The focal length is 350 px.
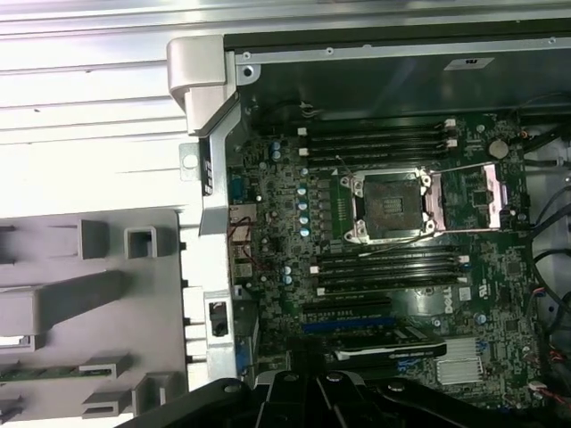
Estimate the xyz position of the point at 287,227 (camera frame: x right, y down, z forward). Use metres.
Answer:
(0.002, 0.010, 0.358)

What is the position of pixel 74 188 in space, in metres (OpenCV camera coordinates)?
(-0.224, -0.032, 0.371)

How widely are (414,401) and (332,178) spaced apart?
27.5 cm

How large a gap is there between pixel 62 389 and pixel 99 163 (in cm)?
23.7

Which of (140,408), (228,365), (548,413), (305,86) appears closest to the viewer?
(228,365)

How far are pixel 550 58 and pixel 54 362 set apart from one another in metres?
0.507

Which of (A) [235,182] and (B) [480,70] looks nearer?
(B) [480,70]

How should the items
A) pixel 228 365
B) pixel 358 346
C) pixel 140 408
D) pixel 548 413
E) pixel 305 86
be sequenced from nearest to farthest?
pixel 228 365 < pixel 305 86 < pixel 358 346 < pixel 140 408 < pixel 548 413

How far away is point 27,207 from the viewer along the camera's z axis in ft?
1.211

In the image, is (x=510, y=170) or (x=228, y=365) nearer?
(x=228, y=365)

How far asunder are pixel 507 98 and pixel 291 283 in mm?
275

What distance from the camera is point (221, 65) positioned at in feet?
0.687

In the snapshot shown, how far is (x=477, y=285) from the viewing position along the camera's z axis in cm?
36.0

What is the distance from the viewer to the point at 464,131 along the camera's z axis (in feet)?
1.199

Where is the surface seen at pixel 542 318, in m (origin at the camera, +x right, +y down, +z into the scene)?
(0.272, 0.106, 0.370)

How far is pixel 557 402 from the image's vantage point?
1.147ft

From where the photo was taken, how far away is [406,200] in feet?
1.176

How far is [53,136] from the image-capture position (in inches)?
14.71

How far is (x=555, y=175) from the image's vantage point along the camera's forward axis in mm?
379

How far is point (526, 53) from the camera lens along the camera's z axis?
8.87 inches

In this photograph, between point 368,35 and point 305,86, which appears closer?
point 368,35

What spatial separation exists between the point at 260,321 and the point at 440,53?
275mm

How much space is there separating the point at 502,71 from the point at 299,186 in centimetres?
19.5
